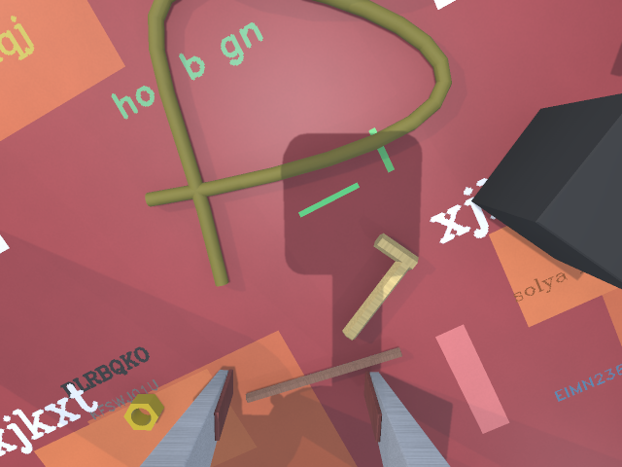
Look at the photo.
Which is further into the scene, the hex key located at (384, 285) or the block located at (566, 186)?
the hex key
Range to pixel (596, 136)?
100 millimeters
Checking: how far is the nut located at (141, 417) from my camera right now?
165 millimeters
